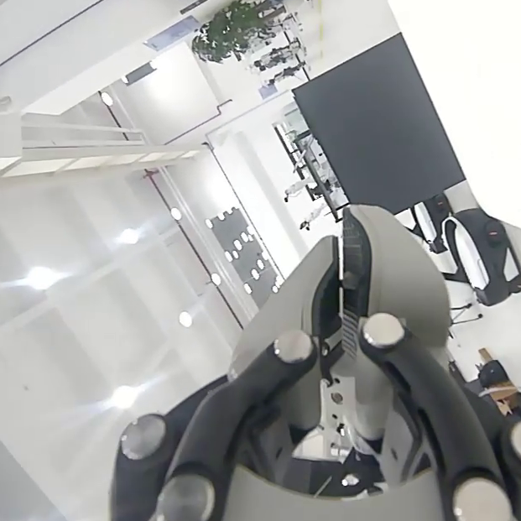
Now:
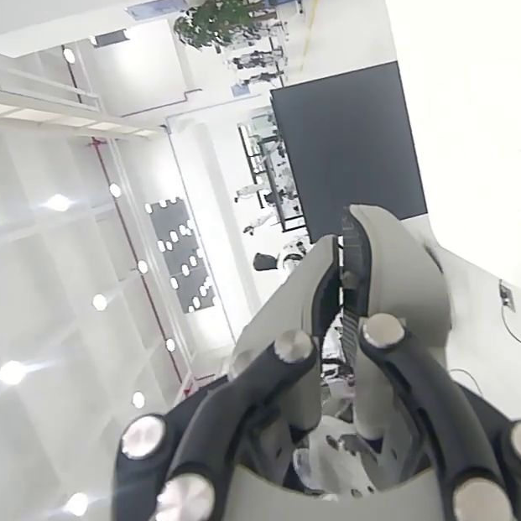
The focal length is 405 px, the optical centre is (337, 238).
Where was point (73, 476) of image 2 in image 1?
hidden
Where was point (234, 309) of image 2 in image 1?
hidden
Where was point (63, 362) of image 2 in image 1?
[166, 379]
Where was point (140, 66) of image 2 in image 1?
[171, 92]
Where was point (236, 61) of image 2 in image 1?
[257, 64]
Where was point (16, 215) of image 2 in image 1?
[94, 255]
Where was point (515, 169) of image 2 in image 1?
out of view
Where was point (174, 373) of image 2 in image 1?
hidden
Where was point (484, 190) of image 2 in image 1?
[517, 155]
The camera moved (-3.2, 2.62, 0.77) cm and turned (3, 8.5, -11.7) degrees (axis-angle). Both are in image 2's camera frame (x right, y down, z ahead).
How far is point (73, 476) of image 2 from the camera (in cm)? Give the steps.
Same point in image 1: hidden, so can't triangulate
Estimated depth: about 413.1 cm
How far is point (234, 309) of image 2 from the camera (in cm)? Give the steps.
Same point in image 1: hidden, so can't triangulate
Estimated depth: about 685.1 cm
